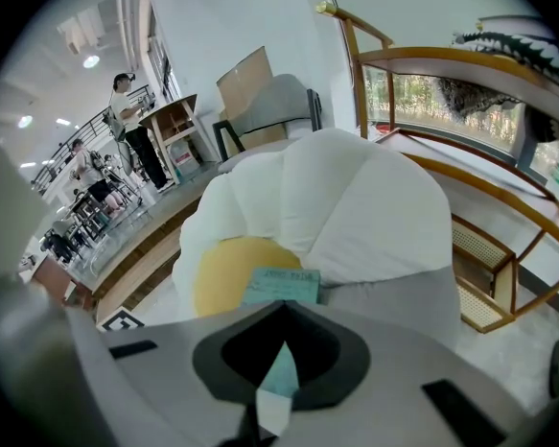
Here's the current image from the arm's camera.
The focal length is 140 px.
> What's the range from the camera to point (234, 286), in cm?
Point (234, 286) sits about 38.7 cm away.
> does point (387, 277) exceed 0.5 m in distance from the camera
No
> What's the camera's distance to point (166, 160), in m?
I'd say 1.176 m.
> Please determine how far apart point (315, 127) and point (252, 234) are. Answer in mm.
Looks like 492 mm.
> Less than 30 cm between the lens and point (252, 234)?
No
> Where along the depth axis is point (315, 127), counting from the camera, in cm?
Depth: 49.8 cm.
